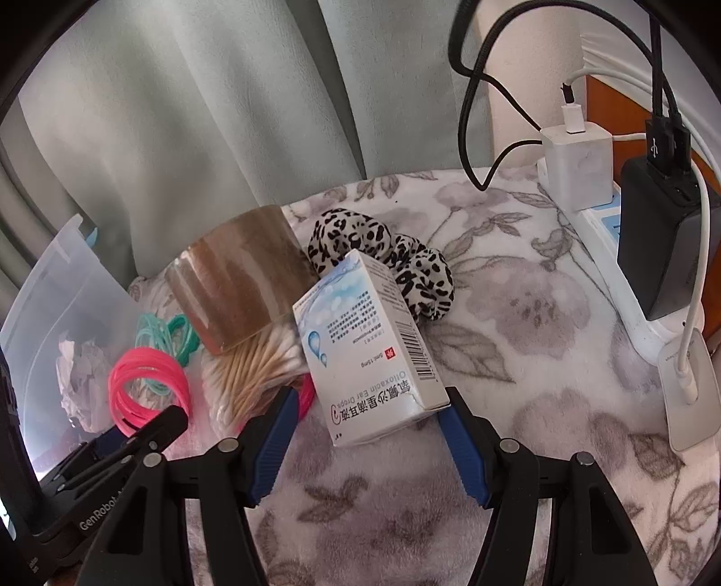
Which is farther out, the surface at 493,421 or the surface at 350,157?
[A] the surface at 493,421 [B] the surface at 350,157
[B] the surface at 350,157
is the surface at 571,241 closer than 9 cm to the camera
[A] No [B] Yes
[A] No
i need the depth for the surface at 426,393
[A] 19.3 cm [B] 8.9 cm
[B] 8.9 cm
Between the surface at 455,221 and the surface at 508,260, which is at greater depth?
[A] the surface at 508,260 [B] the surface at 455,221
[B] the surface at 455,221
If you measured straight from the surface at 493,421 to the surface at 350,157 with a ruler, what would you get?
[A] 45.9 cm [B] 22.6 cm
[B] 22.6 cm
